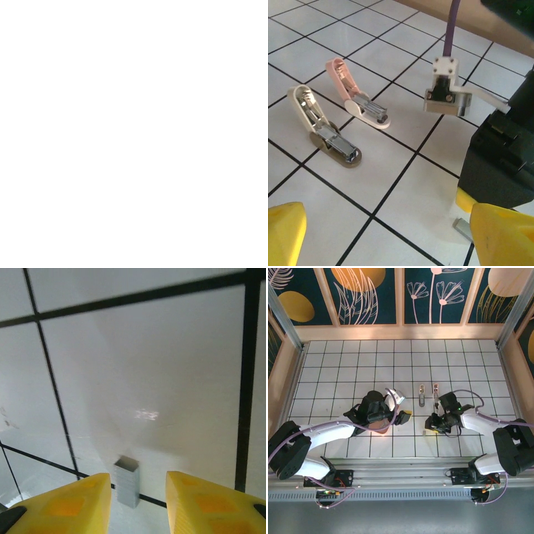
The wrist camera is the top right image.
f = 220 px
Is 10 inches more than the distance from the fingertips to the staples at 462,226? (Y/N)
Y

